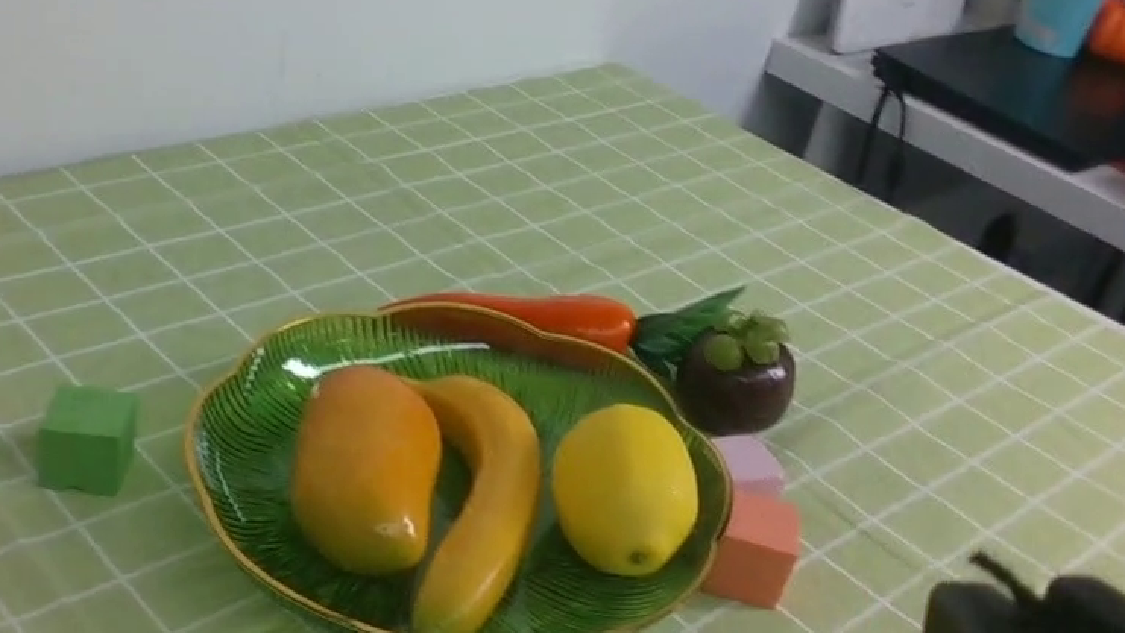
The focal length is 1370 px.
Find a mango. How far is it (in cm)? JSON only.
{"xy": [371, 437], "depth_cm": 59.6}
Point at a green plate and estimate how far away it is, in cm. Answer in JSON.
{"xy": [574, 607], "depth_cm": 59.2}
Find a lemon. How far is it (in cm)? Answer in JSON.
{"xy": [621, 468], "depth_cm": 59.2}
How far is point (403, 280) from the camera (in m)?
0.817
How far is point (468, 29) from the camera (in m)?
1.021
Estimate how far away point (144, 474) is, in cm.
63.3
